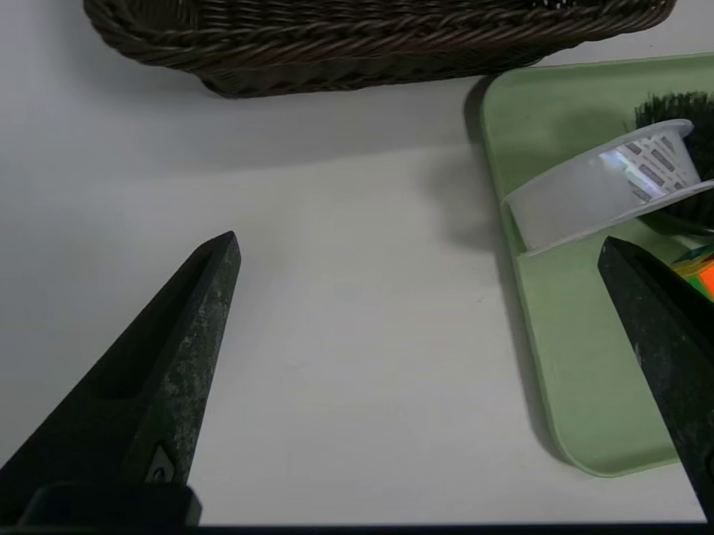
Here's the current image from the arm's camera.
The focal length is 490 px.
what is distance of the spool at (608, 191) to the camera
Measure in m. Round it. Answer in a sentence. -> The spool at (608, 191) lies at roughly 0.23 m from the camera.
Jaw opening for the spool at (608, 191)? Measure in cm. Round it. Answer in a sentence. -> To grasp the spool at (608, 191), the gripper must open about 4 cm.
